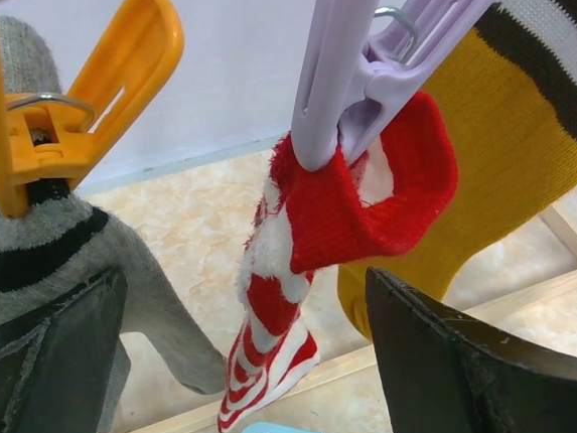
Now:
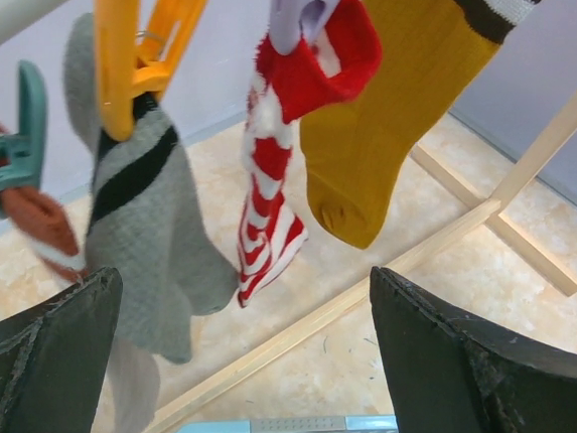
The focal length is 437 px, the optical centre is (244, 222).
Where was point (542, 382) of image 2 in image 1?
on the gripper
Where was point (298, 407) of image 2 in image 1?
[364, 432]
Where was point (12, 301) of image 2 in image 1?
hidden
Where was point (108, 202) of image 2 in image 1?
moved
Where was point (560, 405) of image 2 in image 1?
on the gripper
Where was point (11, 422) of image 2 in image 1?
on the gripper
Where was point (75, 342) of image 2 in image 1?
on the gripper
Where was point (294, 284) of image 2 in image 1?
hidden
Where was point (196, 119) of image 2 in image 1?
hidden
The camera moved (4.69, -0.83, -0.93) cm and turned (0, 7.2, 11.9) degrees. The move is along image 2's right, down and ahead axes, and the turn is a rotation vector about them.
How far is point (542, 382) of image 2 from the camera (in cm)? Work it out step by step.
Same point in image 1: it moves with the camera, so can't triangulate
Depth by eye ≈ 6.3 cm
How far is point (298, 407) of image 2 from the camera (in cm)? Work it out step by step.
Same point in image 1: (364, 432)
Lens distortion: small
Corrected for the turn = (364, 432) rotated by (0, -7.2, -11.9) degrees = (346, 403)
Shift in x = 346 − 298 = 48 px
Pixels from centre = 346 − 244 = 102 px
Depth = (focal length × move right − pixels from centre × move ahead) ÷ shift = (437 × 4.69 − 102 × (-0.93)) ÷ 48 = (2049.53 − (-94.86)) ÷ 48 = 2144.39 ÷ 48 = 44.7 cm
